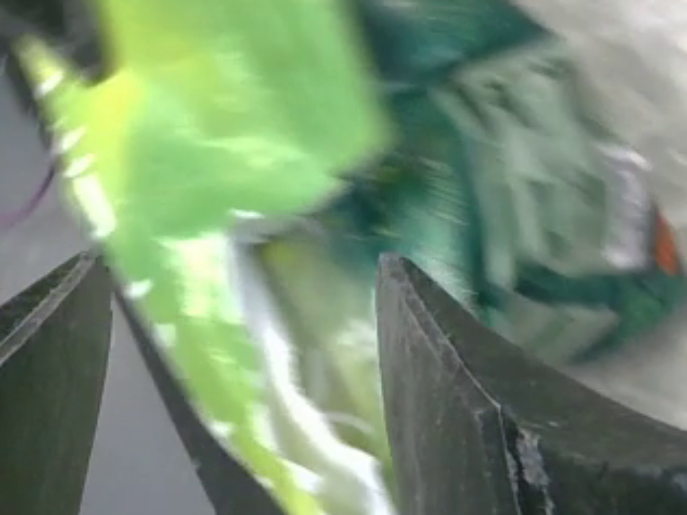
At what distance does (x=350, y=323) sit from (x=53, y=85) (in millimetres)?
133

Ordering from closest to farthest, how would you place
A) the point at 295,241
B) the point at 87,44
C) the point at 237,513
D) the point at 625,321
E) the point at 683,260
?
the point at 295,241 → the point at 87,44 → the point at 625,321 → the point at 683,260 → the point at 237,513

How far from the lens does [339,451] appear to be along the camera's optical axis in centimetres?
22.5

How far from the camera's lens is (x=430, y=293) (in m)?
0.123

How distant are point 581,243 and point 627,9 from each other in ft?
0.427

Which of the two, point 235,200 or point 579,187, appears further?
point 579,187

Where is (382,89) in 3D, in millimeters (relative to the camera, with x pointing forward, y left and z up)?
(267, -12, 53)

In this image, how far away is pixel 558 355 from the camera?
307mm

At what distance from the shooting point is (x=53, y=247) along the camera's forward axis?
1.567ft

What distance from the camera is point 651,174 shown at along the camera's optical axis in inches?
13.49

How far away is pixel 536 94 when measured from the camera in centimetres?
26.8

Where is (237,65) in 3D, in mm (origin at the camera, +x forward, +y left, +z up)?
(239, 31, 55)

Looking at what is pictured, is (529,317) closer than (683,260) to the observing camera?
Yes

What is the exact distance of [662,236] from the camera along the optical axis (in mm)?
303

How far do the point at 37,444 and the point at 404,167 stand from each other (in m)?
0.174

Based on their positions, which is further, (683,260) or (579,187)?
(683,260)

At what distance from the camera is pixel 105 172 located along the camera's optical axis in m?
0.260

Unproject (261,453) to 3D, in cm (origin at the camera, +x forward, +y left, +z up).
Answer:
(23.5, 2.3, -5.2)

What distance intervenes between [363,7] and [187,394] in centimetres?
23.3

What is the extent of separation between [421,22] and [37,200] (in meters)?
0.296

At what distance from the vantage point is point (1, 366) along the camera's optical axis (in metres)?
0.091

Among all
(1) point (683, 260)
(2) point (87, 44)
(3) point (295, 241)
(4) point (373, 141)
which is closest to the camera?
(4) point (373, 141)

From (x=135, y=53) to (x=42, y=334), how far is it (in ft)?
0.597
